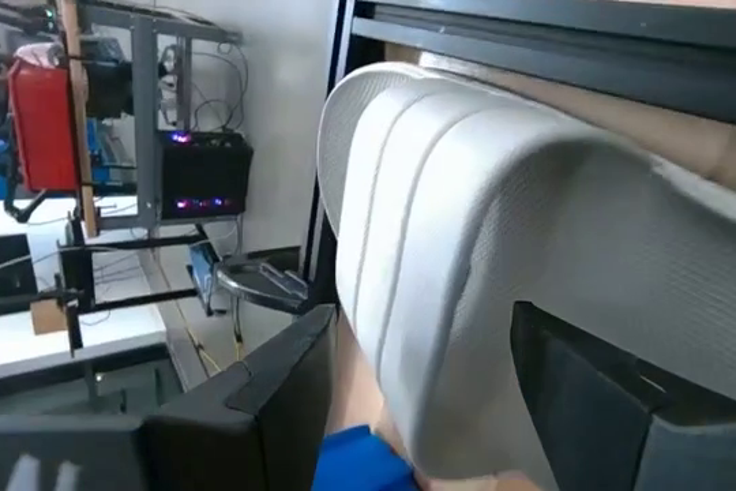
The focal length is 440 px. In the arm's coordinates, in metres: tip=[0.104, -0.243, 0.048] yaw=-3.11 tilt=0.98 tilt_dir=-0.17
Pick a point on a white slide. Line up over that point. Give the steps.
White slide: at (488, 247)
Going straight down, the gripper lands at: (433, 319)
Offset right in the image ≈ 0.011 m
Offset up in the image ≈ 0.020 m
Image right, in the arm's axes = (cos(yaw), sin(yaw)) = (cos(-3.11), sin(-3.11)) = (-1.000, -0.032)
Image up, in the arm's axes = (-sin(yaw), cos(yaw)) = (0.032, -1.000)
Move = offset right × image right + offset up × image up = 0.011 × (-1.000, -0.032) + 0.020 × (0.032, -1.000) = (-0.010, -0.020) m
Goal = tip + move = (0.104, -0.243) + (-0.010, -0.020) = (0.094, -0.263) m
Distance to move = √((-0.010)² + (-0.020)²) = 0.022 m
Lined up already (within 0.02 m)? 0.022 ≥ 0.02, so no
